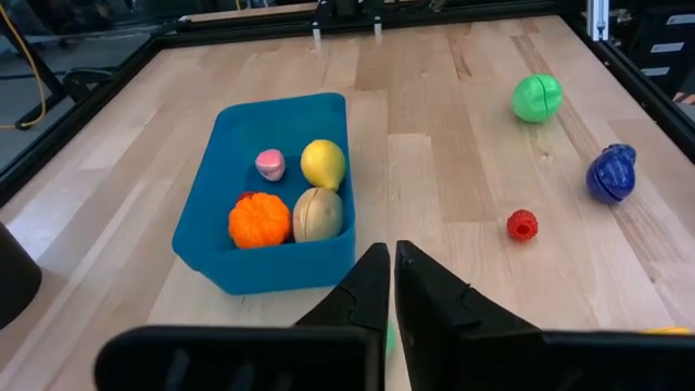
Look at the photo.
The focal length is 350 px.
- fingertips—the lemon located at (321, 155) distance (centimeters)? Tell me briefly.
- The distance from the fingertips to the lemon located at (321, 155) is 22.5 centimeters.
